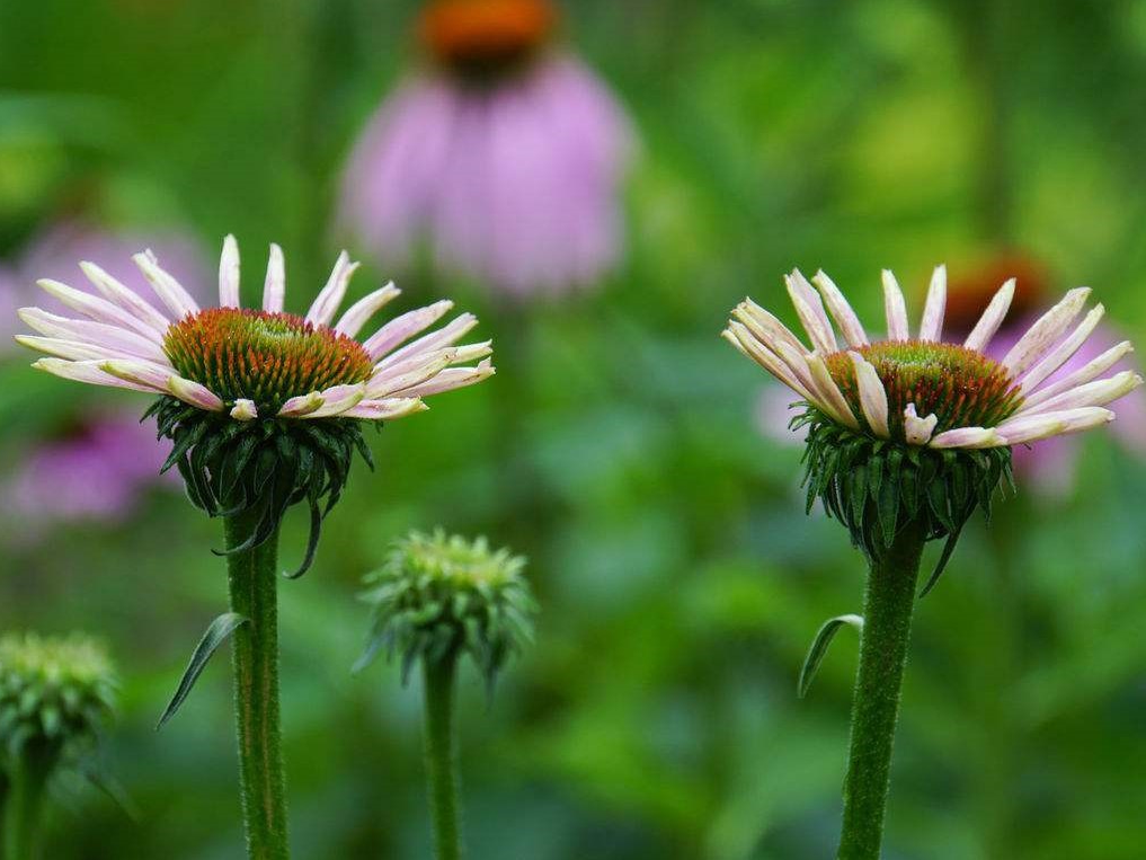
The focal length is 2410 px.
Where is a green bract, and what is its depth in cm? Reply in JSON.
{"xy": [260, 464], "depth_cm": 29.4}
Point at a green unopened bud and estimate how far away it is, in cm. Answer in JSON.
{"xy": [449, 603], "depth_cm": 34.9}
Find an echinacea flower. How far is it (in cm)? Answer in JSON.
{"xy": [256, 378], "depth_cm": 29.8}
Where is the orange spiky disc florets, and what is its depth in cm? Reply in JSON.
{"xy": [263, 356], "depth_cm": 30.0}
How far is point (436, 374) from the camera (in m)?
0.30
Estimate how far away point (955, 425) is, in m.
0.29
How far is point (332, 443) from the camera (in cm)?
29.7
